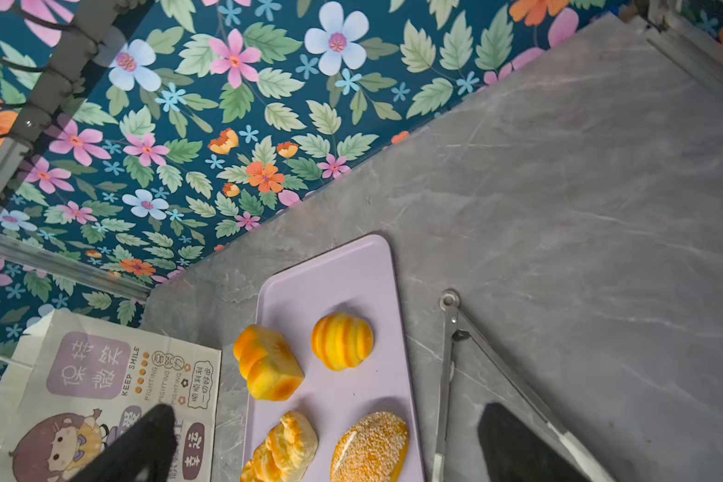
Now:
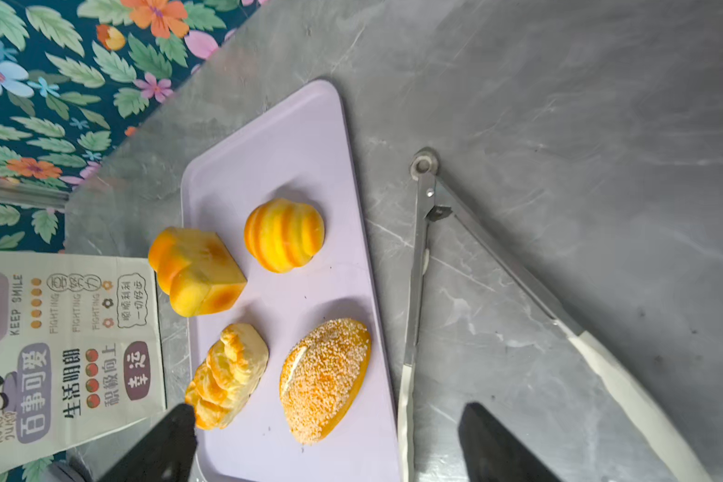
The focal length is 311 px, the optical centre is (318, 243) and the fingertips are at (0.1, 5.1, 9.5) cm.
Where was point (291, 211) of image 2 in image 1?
[350, 322]
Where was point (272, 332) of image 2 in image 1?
[322, 423]
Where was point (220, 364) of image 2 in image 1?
[280, 444]
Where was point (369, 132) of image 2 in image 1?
[410, 273]
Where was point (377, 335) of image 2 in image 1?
[414, 430]
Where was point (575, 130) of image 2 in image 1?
[551, 289]
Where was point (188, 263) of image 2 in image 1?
[266, 354]
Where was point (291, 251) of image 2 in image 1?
[348, 353]
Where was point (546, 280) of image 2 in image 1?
[541, 394]
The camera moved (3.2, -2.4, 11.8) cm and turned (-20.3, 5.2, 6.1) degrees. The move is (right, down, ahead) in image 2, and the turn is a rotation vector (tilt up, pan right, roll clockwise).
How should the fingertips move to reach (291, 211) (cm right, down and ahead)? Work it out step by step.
Match in image 1: (350, 322)
Lens distortion: small
With the camera's turn undone = (350, 322) rotated by (20.3, -5.2, -6.1) degrees = (323, 208)
Shift in x = 323 - 291 = 32 px
Pixels from centre = 323 - 318 = 5 px
Depth = (focal length * move right - pixels from centre * move ahead) / shift = (311 * 3.2 - 5 * 11.8) / 32 = (995.2 - 59) / 32 = 936.2 / 32 = 29.3 cm
Right of the camera: about -2.6 cm
Down from the camera: about -2.8 cm
From the fingertips = (right, down, depth) - fingertips = (-2.6, -2.8, 29.3) - (0.1, 5.1, 9.5) = (-2.7, -7.9, 19.8) cm
Between the fingers? no
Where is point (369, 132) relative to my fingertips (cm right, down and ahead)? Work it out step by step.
Match in image 1: (410, 273)
Lens distortion: small, but non-square pixels can throw off triangulation
Depth: about 29.1 cm
Right of the camera: about 4.7 cm
Down from the camera: about -9.6 cm
From the fingertips = (right, down, depth) - fingertips = (4.7, -9.6, 29.1) - (0.1, 5.1, 9.5) = (4.6, -14.7, 19.6) cm
Between the fingers? no
